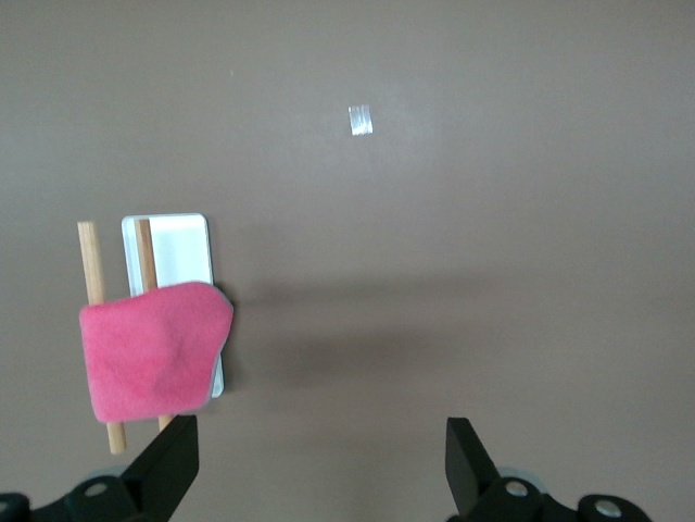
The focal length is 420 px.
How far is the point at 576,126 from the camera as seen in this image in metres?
0.49

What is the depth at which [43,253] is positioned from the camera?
0.54m

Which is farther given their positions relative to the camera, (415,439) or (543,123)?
(415,439)

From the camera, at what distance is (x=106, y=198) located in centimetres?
52.5

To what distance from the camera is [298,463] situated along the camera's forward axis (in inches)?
22.81

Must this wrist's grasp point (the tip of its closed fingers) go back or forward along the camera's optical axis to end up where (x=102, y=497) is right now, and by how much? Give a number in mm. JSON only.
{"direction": "back", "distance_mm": 64}

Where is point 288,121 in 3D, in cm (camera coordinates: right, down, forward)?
(-7.5, -17.2, 50.1)

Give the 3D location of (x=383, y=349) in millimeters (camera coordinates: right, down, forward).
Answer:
(43, 109, 547)

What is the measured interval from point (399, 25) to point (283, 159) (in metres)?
0.20

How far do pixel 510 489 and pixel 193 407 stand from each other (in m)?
0.42

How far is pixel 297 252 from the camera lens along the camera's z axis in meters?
0.53

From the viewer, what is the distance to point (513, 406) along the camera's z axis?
554 millimetres

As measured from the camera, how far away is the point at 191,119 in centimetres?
50.4

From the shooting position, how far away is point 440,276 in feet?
1.73

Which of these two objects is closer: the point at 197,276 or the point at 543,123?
the point at 543,123

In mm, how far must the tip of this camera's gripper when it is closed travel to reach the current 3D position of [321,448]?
452

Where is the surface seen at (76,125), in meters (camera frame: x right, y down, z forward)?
(-0.336, -0.171, 0.510)

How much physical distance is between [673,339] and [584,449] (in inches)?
7.22

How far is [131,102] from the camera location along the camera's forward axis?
0.50m

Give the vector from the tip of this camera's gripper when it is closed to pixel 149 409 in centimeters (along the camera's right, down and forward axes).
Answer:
(-19.7, 8.5, 26.6)

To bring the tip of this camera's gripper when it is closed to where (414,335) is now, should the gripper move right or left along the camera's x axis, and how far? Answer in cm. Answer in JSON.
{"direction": "right", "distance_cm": 9.2}

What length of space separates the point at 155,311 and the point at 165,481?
33.7 centimetres

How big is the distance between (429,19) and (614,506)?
51.0 centimetres

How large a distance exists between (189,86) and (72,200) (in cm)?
20.9

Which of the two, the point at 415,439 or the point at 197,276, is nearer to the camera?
the point at 197,276
